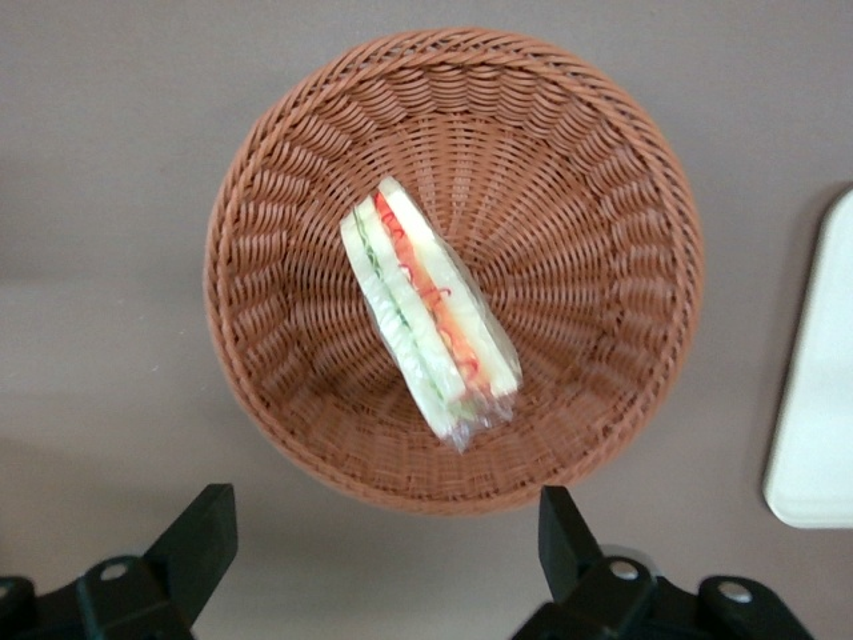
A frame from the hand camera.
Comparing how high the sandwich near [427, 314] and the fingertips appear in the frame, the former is higher.
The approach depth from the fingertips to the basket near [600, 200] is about 18.2 cm.
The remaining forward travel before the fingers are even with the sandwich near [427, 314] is 11.1 cm.
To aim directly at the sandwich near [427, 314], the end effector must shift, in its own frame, up.
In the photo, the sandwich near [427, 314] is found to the right of the gripper.
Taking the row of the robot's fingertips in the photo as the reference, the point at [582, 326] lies above it.
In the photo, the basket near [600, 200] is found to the right of the gripper.
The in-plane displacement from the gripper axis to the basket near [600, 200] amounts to 12.1 cm right and 10.3 cm up.
